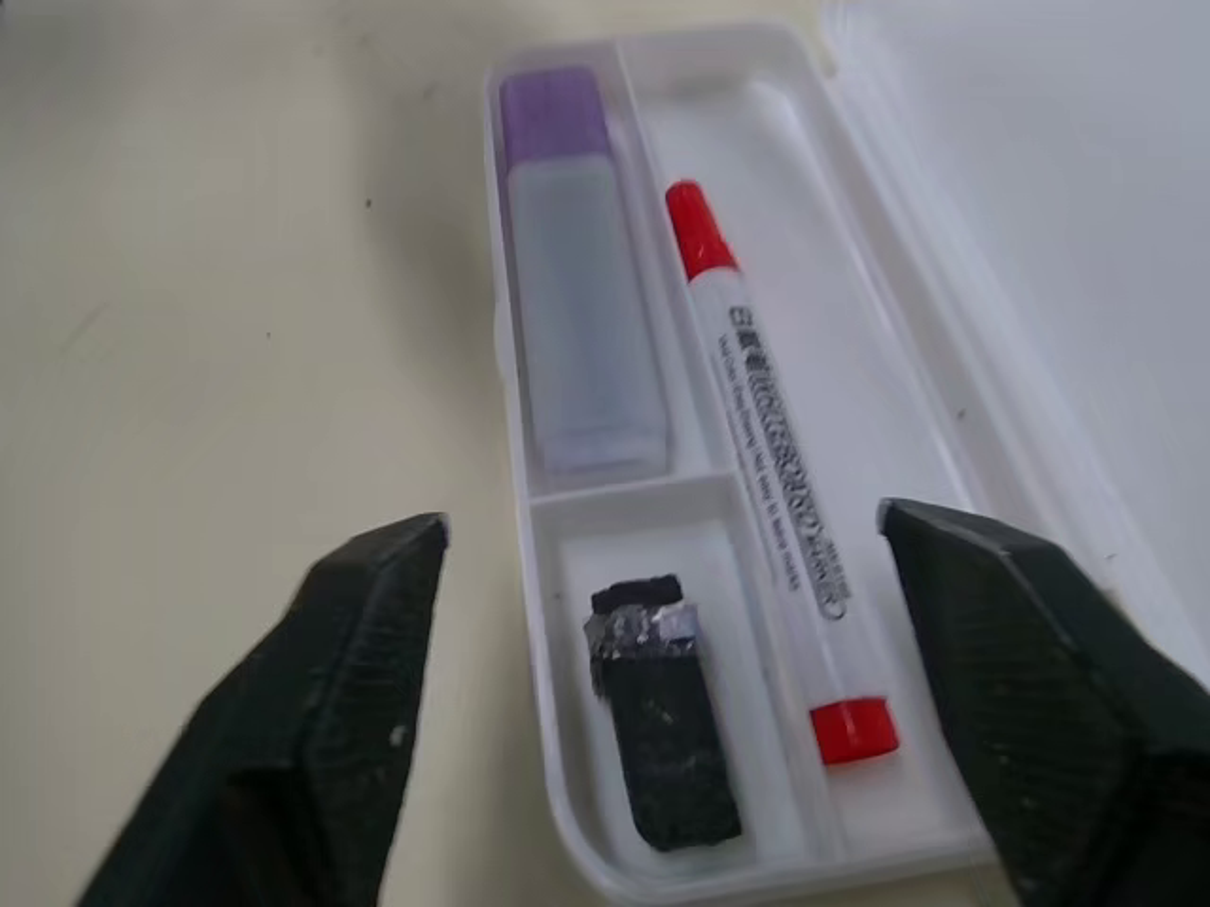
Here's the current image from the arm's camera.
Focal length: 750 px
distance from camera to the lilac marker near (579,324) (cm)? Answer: Roughly 15.4 cm.
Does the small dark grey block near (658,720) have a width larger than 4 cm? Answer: No.
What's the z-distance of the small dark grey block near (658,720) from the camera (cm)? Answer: Roughly 12.1 cm.
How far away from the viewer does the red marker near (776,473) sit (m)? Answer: Roughly 0.140 m.
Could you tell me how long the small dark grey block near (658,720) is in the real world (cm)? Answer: Roughly 4.3 cm.
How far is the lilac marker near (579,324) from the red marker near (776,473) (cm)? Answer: Roughly 5.0 cm.
